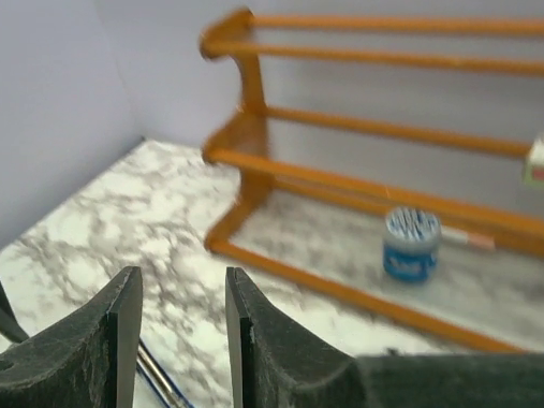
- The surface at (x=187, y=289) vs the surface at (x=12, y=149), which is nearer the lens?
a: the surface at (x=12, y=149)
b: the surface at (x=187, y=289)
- b
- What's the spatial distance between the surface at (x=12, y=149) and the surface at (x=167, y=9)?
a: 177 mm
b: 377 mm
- b
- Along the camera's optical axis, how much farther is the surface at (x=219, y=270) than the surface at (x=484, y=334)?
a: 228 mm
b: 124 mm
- b
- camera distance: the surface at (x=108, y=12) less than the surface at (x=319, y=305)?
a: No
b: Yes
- a
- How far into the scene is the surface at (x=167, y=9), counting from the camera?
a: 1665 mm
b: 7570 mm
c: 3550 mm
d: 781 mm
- d
